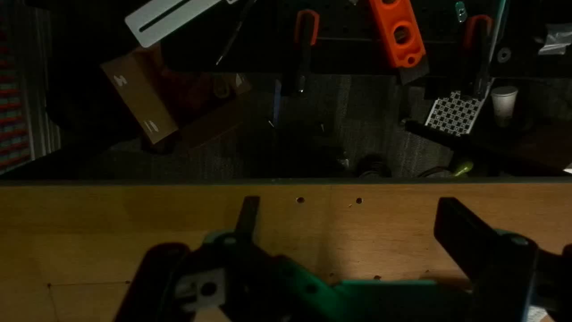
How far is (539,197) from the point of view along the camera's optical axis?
0.47 metres

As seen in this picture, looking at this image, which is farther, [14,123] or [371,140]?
[371,140]

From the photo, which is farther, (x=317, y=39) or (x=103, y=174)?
(x=103, y=174)

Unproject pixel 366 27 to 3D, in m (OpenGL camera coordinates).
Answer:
(0.104, 0.179, -0.434)

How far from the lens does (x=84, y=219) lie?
42.0 centimetres

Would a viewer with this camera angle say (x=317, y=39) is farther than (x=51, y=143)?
No

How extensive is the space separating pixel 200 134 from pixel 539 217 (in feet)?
3.01

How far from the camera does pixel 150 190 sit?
0.41 metres

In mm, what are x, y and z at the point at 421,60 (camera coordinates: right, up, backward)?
(174, 133, -427)

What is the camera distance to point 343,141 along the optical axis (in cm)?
137.7

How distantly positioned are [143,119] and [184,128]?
0.14 m

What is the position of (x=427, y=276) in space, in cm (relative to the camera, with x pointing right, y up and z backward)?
(21.3, -17.2, -49.8)

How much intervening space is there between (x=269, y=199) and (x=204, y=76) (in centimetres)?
81.8

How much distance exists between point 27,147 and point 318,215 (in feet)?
3.75

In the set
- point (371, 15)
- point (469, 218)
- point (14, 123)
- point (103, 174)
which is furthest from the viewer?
point (103, 174)

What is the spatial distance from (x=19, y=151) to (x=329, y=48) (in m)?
1.15

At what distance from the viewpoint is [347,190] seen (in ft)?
1.45

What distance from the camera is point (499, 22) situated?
0.42 metres

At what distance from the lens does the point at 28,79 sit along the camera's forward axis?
108.4 centimetres

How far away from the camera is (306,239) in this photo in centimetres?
46.1

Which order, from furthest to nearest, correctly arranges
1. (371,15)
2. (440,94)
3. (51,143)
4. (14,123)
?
(51,143) > (14,123) > (440,94) > (371,15)

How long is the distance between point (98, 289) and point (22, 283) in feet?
0.32

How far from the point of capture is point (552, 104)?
1397 mm
